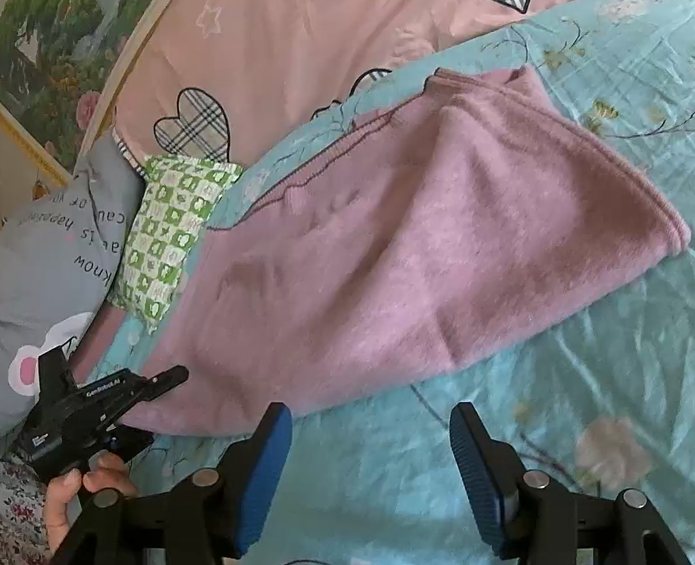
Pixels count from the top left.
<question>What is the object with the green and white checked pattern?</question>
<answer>It is a small pillow.</answer>
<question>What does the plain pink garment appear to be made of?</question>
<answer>Soft, fuzzy knitted fabric</answer>
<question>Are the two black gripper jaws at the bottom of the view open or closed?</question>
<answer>Open</answer>
<question>Find the depth of the pink sweater @ 431,261.</question>
<answer>194 mm</answer>
<question>Is the green checked pillow @ 171,215 more than 380 mm from where the picture was taken? Write 1 for yes and 0 for no.</question>
<answer>1</answer>
<question>How far away does the pink quilt @ 316,25 sit from the point where this was shot?</question>
<answer>413 mm</answer>
